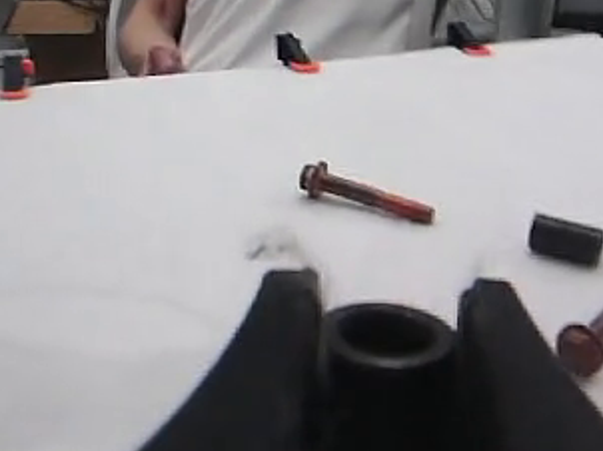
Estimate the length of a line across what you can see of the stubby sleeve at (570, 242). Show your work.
Physical span ≈ 3.4 cm
Opposite edges: (530, 231), (602, 251)
Apparent span = √((602 − 530)² + (251 − 231)²) = 75 px
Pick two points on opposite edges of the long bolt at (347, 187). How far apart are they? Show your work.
Physical span ≈ 7.2 cm
Opposite edges: (300, 176), (432, 207)
Apparent span = √((432 − 300)² + (207 − 176)²) = 136 px
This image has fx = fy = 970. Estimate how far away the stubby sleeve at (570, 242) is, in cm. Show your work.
Depth = focal length × physical span ÷ apparent span = 970 × 3.4 ÷ 75 = 44.0 cm
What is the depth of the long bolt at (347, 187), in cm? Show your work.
Depth = focal length × physical span ÷ apparent span = 970 × 7.2 ÷ 136 = 51.4 cm
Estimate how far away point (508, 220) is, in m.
0.49
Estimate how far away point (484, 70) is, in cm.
71.1
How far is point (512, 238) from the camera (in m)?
0.48
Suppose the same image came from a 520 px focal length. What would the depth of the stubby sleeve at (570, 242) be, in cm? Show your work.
Depth = focal length × physical span ÷ apparent span = 520 × 3.4 ÷ 75 = 23.6 cm
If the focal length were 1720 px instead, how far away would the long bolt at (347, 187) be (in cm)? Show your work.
Depth = focal length × physical span ÷ apparent span = 1720 × 7.2 ÷ 136 = 91.1 cm
